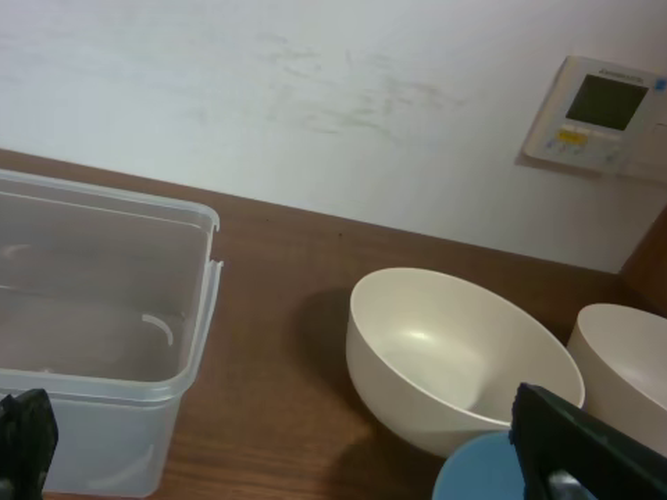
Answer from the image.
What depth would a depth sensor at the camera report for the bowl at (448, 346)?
15.9 inches
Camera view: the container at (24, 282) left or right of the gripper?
Left
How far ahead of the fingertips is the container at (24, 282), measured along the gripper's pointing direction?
9.5 inches
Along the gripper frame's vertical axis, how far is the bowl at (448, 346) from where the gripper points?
Down 6.9 inches
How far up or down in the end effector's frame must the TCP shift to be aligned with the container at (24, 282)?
Down 4.0 inches
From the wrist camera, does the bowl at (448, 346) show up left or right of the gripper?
Right
